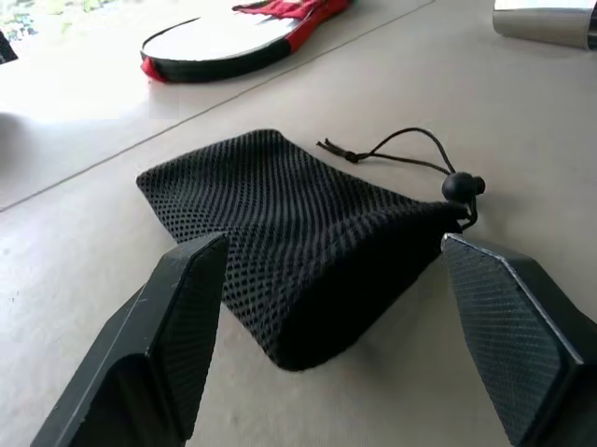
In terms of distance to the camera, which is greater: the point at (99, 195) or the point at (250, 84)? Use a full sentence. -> Of the point at (99, 195) and the point at (250, 84), the one sitting further away is the point at (250, 84).
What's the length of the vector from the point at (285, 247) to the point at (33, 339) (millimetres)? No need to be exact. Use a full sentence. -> The segment joining the point at (285, 247) and the point at (33, 339) has a length of 120 millimeters.
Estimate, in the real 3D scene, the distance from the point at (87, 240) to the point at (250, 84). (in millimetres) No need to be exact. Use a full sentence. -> In the real scene, the point at (87, 240) and the point at (250, 84) are separated by 199 millimeters, point to point.
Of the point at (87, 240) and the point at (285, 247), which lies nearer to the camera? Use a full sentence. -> Depth-wise, of the point at (87, 240) and the point at (285, 247), the nearer is the point at (285, 247).
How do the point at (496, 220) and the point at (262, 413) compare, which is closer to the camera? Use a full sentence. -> When the point at (496, 220) and the point at (262, 413) are compared by distance to the camera, the closer is the point at (262, 413).
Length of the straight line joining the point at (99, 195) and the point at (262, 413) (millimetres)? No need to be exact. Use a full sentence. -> As the crow flies, the point at (99, 195) to the point at (262, 413) is 184 millimeters.
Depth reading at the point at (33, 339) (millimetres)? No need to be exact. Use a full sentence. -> The point at (33, 339) sits 160 millimeters from the camera.
